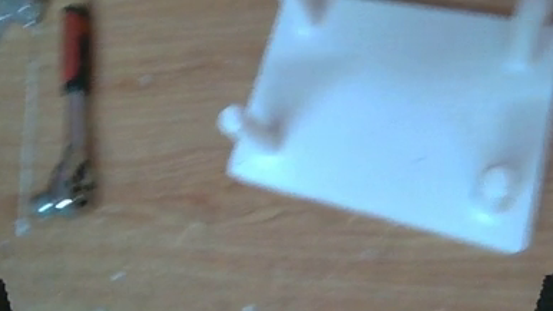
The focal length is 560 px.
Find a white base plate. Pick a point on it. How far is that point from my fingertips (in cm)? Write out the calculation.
Where the fingertips would meet: at (272, 301), depth: about 9.6 cm
White base plate: at (384, 105), depth: about 30.5 cm
Ahead = object depth - fingertip depth = 30.5 - 9.6 = 20.9 cm
Right of the fingertips: about 6.3 cm
Down from the fingertips: about -3.5 cm
Total distance = sqrt(ahead^2 + right^2 + down^2) = sqrt(20.9^2 + 6.3^2 + (-3.5)^2) = 22.1 cm
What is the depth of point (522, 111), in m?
0.282
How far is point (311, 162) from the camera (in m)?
0.306
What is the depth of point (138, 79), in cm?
37.6
